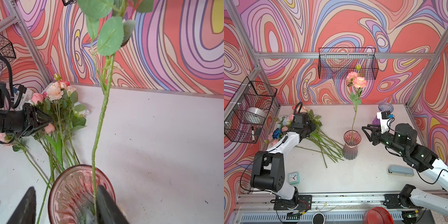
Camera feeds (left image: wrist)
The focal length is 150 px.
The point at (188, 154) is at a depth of 475 millimeters.
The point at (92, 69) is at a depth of 736 millimeters.
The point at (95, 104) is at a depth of 660 millimeters.
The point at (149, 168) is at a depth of 458 millimeters.
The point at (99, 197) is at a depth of 87 millimeters.
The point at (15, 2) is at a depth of 596 millimeters.
